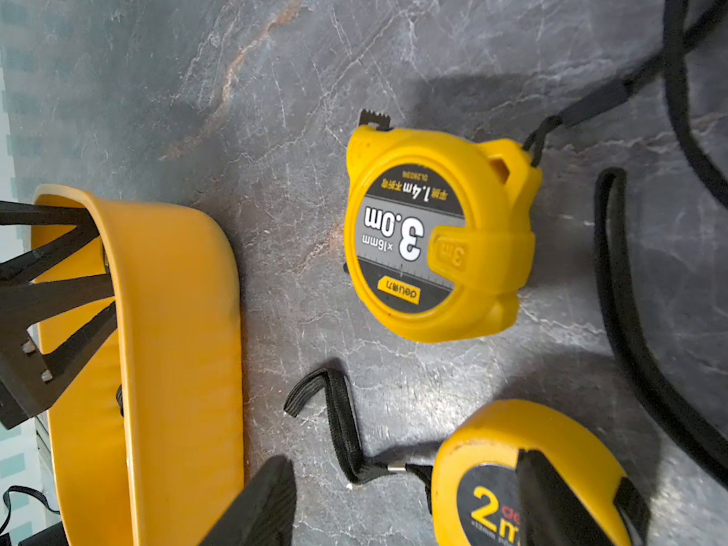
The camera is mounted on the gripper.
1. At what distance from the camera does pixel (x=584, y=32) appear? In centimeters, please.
10.5 cm or so.
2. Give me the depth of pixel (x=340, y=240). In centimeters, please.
Its depth is about 18.2 cm.
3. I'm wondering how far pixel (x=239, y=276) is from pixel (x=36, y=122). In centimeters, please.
I'd say 45.4 cm.
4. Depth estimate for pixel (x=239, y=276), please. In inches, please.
9.6 in or so.
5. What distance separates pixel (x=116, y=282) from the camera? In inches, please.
7.3 in.
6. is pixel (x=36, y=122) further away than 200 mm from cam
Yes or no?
yes
